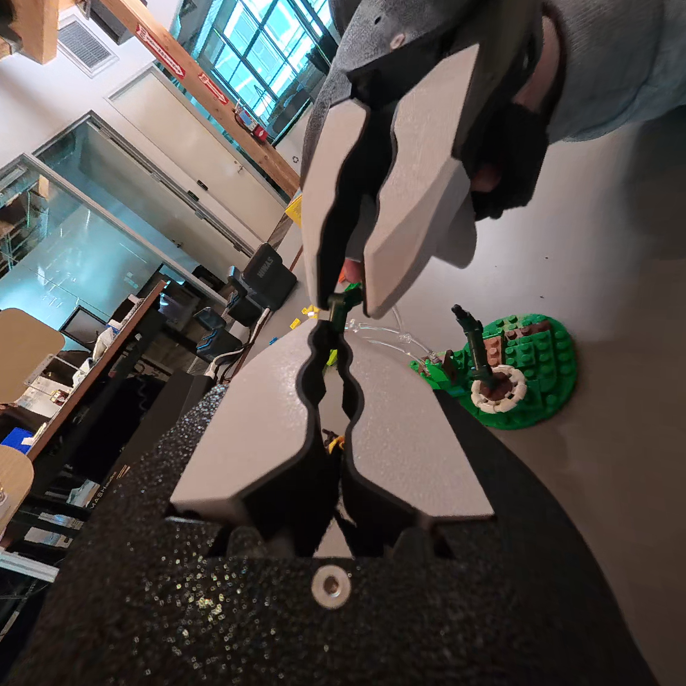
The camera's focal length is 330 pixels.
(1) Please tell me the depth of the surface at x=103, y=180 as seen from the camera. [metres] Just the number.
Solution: 4.305
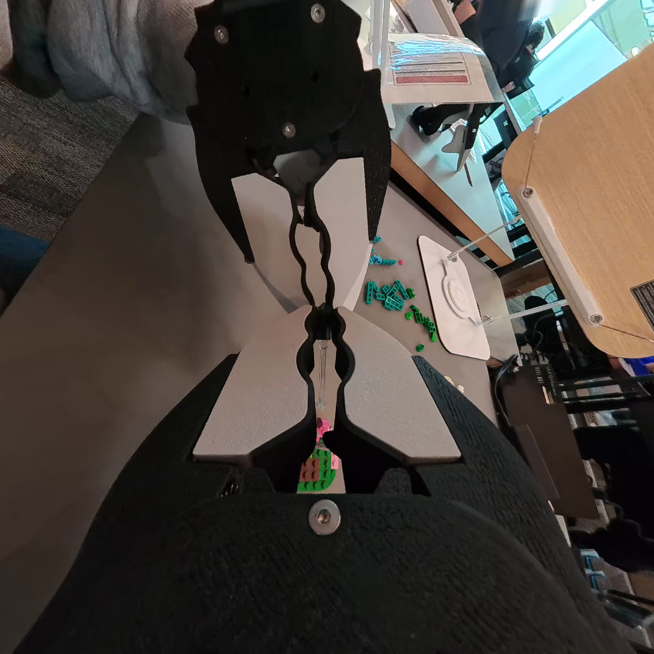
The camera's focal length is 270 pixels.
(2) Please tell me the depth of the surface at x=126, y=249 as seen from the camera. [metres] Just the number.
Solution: 0.199
